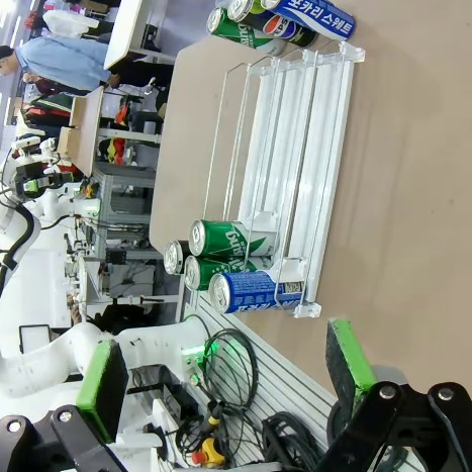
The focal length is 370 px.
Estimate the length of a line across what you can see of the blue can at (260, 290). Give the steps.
Actual size ≈ 13.0 cm
Opposite edges: (209, 294), (302, 288)
Size in the image = sqrt((302 - 209)^2 + (294 - 288)^2) = 93 px
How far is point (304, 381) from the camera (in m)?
0.738
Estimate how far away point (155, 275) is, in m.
3.605
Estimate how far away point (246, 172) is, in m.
0.662
